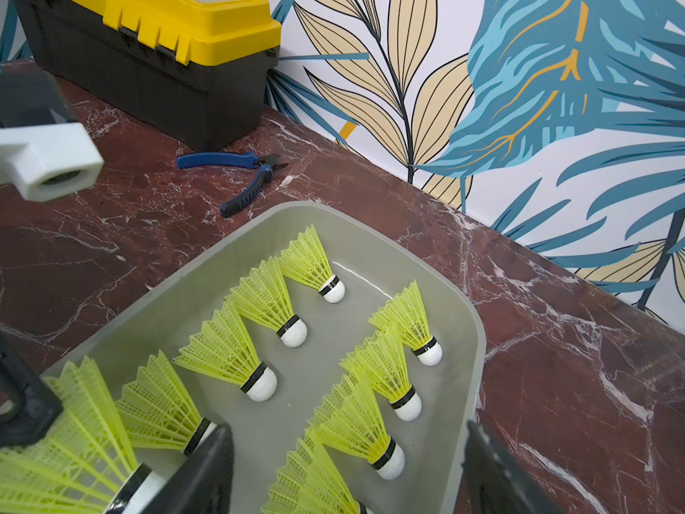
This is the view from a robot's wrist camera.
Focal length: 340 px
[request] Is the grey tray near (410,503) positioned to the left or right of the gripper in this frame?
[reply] Right.
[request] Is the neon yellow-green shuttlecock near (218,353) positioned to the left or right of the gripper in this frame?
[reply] Left.
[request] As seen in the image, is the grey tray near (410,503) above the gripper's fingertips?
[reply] No.
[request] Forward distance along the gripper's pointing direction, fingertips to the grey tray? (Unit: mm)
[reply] About 86 mm.
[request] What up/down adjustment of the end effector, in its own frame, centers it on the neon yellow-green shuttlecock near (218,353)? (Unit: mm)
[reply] 99 mm down.
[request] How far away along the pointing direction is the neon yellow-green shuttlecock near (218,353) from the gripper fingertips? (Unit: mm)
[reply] About 139 mm.
